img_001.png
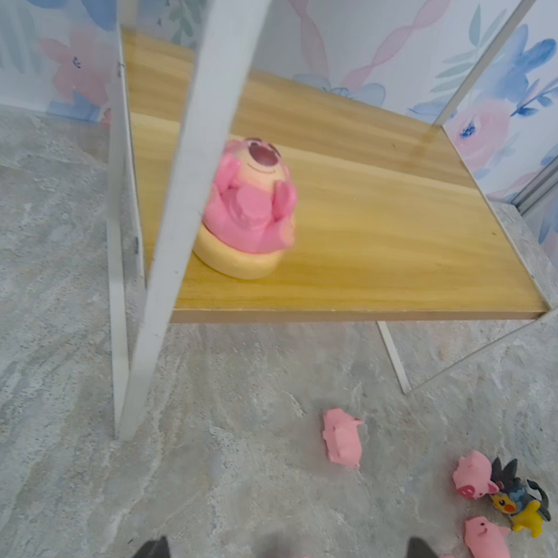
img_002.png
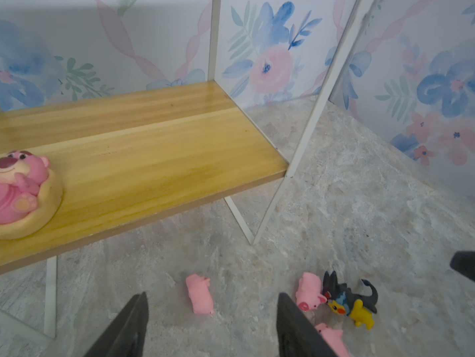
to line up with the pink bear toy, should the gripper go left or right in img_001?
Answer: right
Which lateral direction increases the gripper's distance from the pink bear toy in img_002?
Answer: left
